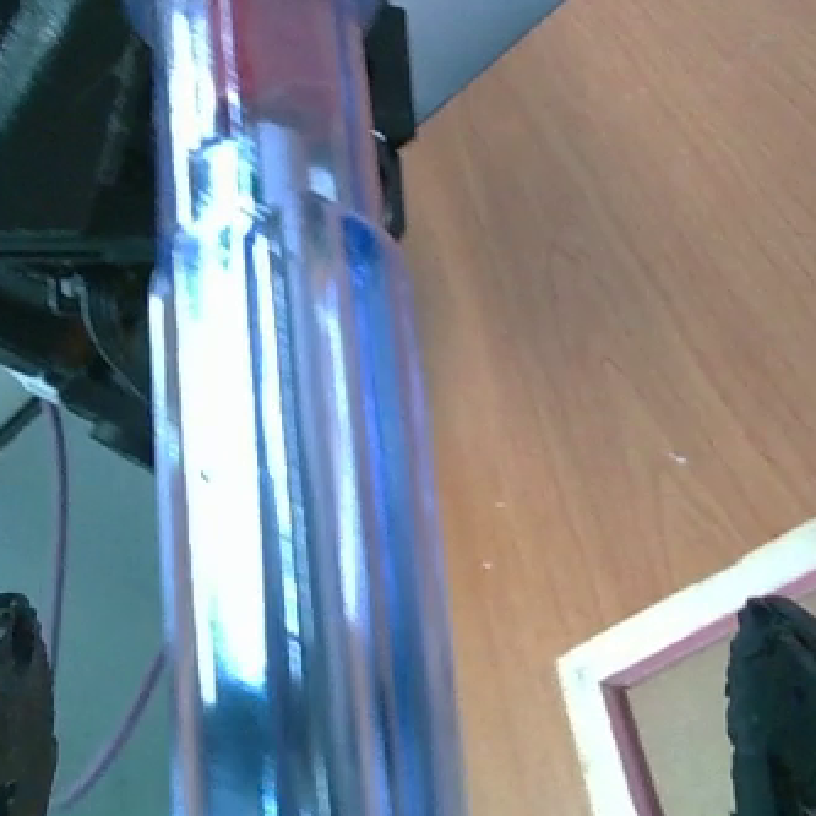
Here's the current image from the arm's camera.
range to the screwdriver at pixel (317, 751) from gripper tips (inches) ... 1.0
